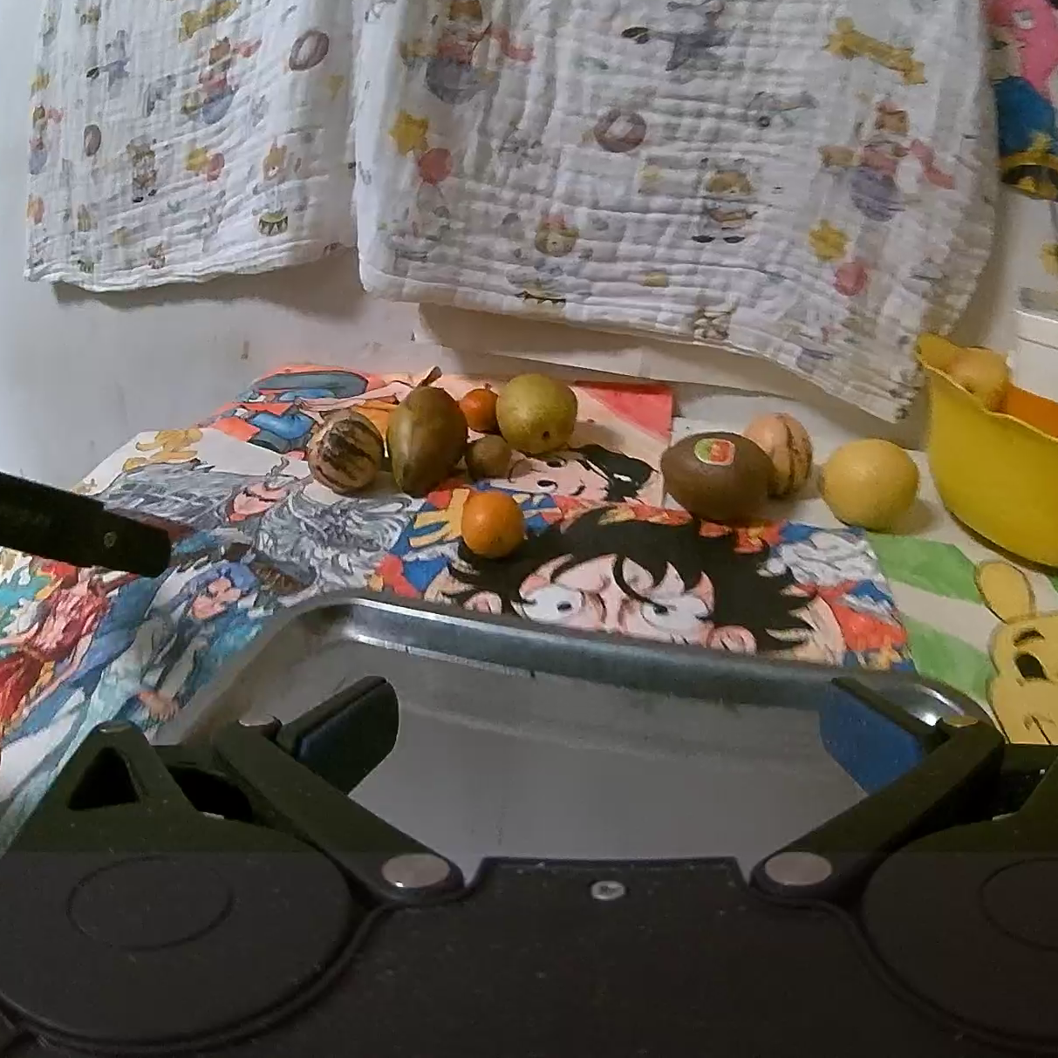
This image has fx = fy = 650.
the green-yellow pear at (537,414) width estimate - 6 centimetres
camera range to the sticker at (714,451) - 36 centimetres
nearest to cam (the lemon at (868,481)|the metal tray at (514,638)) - The metal tray
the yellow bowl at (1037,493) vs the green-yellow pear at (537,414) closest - The yellow bowl
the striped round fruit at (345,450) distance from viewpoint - 36 centimetres
